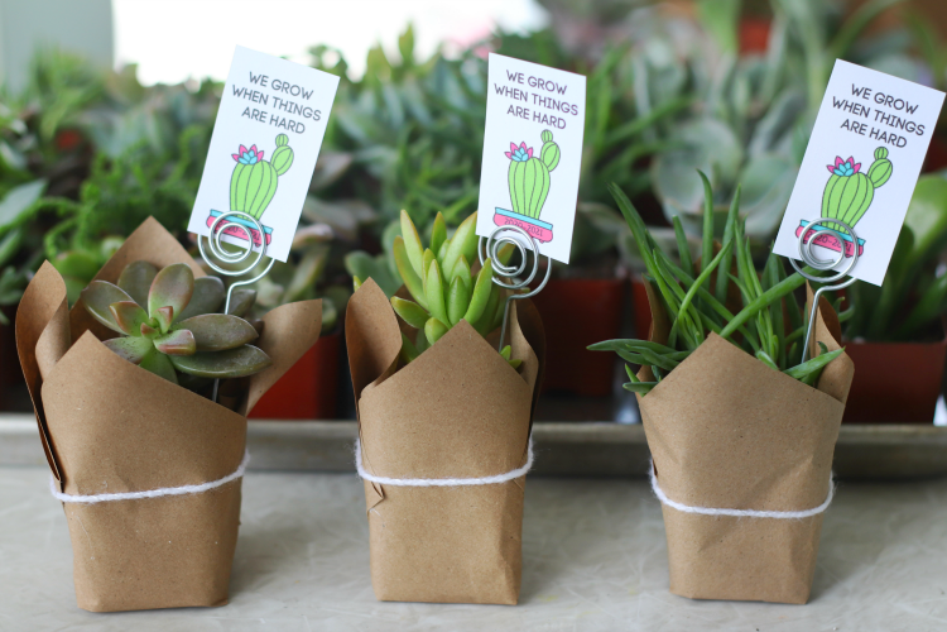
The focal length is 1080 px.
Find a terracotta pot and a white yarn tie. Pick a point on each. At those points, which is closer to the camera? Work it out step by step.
Terracotta pot: at (578, 331), depth ~ 66.5 cm
White yarn tie: at (150, 492), depth ~ 48.1 cm
Depths: 48.1 < 66.5
Closer to the camera: white yarn tie
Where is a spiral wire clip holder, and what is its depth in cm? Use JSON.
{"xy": [232, 254], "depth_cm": 52.4}
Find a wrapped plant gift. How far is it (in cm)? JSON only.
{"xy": [736, 416], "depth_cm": 47.0}
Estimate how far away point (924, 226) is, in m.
0.607
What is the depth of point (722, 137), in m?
0.720
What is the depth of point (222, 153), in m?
0.519
